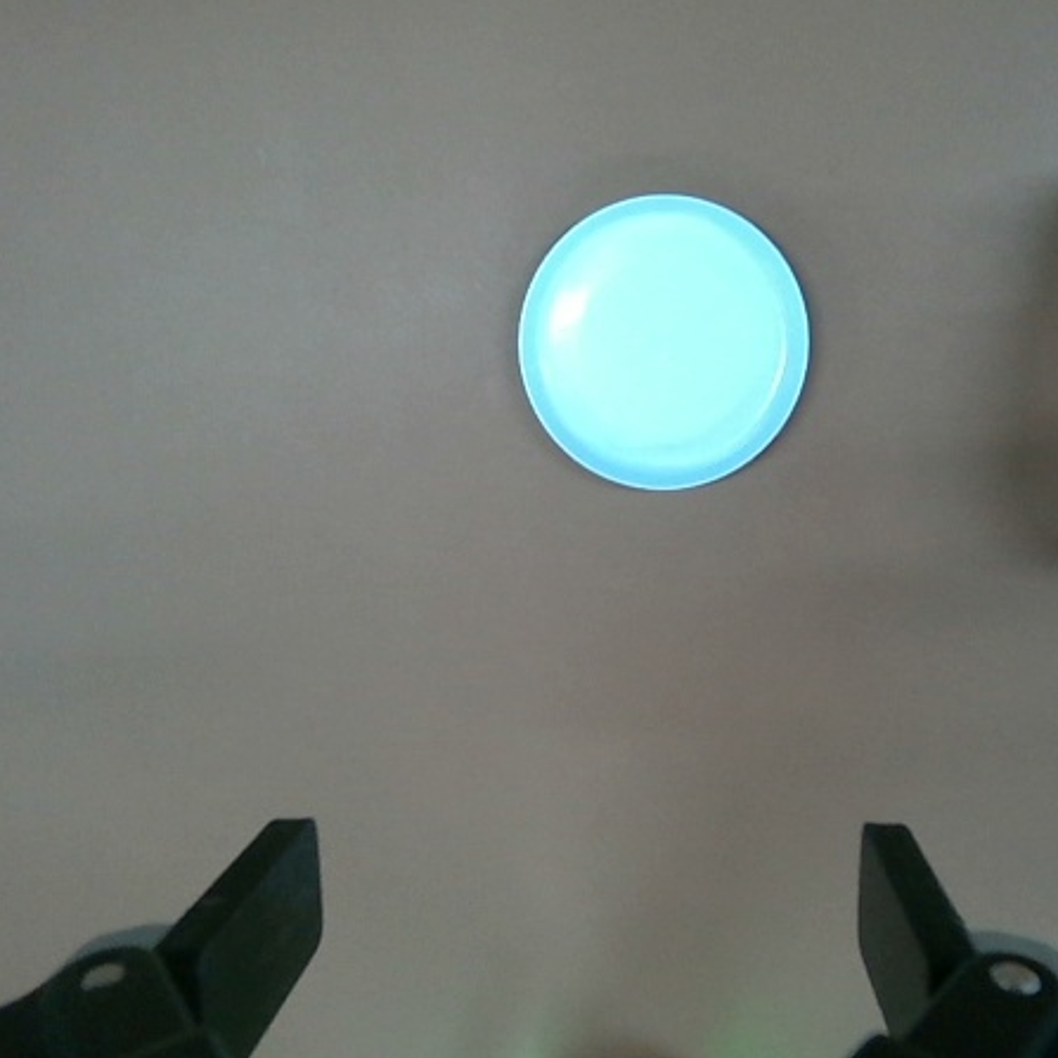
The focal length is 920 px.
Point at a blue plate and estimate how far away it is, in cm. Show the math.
Position in the image: (663, 334)
Opposite edges: (663, 197), (663, 488)
Apparent size = 488 - 197 = 291 px
Real size ~ 18.4 cm
Distance from the camera = focal length * real size / apparent size = 920 * 18.4 / 291 = 58.2 cm
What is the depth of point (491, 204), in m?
0.59
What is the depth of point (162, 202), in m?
0.60
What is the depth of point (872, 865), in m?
0.14
